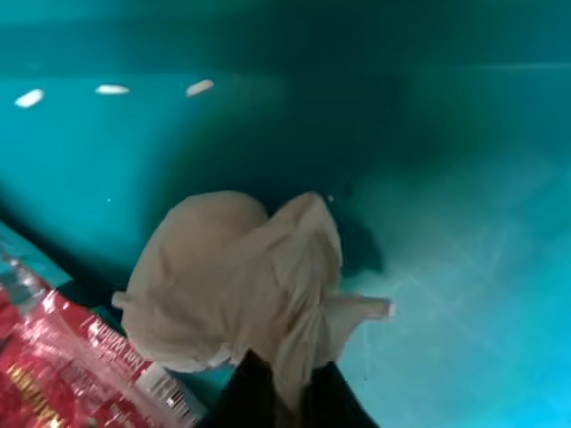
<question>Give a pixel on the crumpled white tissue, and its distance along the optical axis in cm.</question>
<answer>(x=230, y=279), 8.5 centimeters</answer>
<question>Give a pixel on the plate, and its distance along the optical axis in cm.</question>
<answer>not in the image</answer>
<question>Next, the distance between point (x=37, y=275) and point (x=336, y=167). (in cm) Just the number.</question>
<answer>8.0</answer>
